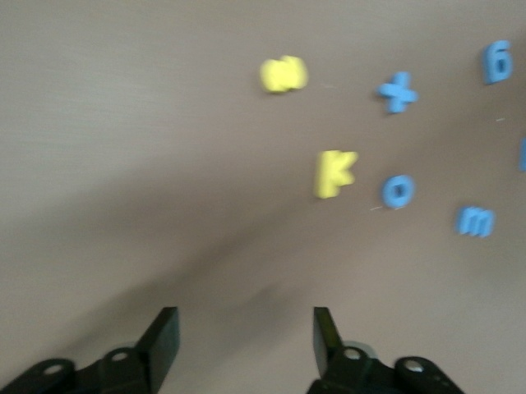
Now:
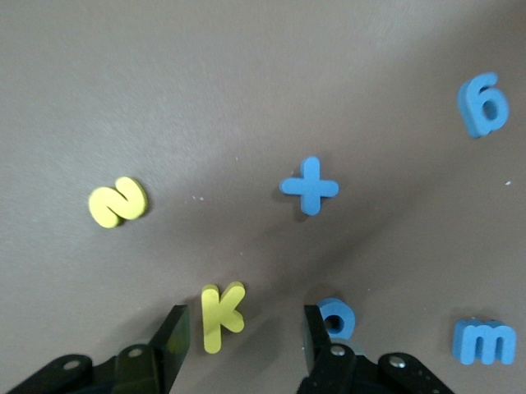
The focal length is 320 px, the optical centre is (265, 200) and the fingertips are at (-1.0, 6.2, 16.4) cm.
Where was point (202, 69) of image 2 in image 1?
out of view
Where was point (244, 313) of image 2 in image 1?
[355, 172]
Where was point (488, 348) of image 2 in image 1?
[476, 224]
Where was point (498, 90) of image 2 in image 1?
[509, 54]
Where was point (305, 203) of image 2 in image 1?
[396, 103]
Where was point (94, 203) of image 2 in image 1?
[268, 70]
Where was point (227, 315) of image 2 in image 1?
[343, 172]
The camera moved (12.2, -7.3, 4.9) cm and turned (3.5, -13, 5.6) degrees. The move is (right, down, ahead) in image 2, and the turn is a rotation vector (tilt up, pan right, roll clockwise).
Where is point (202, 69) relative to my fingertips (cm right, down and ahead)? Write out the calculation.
Match in image 1: out of view, so can't triangulate
Estimated depth: about 16.1 cm
Right of the camera = (x - centre x) * depth / focal length = (202 - 265) * 16.1 / 320 = -3.2 cm
Down from the camera = (y - centre y) * depth / focal length = (69 - 200) * 16.1 / 320 = -6.6 cm
From the fingertips = (right, down, depth) - fingertips = (-3.2, -6.6, 16.1) - (-1.0, 6.2, 16.4) = (-2.2, -12.8, -0.3) cm
Would the fingertips close on that exact spot? no
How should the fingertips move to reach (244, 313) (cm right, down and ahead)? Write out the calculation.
Match in image 1: (355, 172)
Lens distortion: small
Corrected for the turn = (355, 172) rotated by (-3.5, 13, -5.6) degrees = (437, 177)
Disparity in x = 437 - 244 = 193 px
Pixels from centre = 437 - 265 = 172 px
Depth = (focal length * move right - pixels from centre * move ahead) / disparity = (320 * 12.2 - 172 * 4.9) / 193 = (3904 - 842.8) / 193 = 3061.2 / 193 = 15.9 cm
Right of the camera = (x - centre x) * depth / focal length = (244 - 265) * 15.9 / 320 = -1.0 cm
Down from the camera = (y - centre y) * depth / focal length = (313 - 200) * 15.9 / 320 = 5.6 cm
From the fingertips = (right, down, depth) - fingertips = (-1.0, 5.6, 15.9) - (-1.0, 6.2, 16.4) = (0.0, -0.6, -0.5) cm
Would the fingertips close on that exact spot? yes
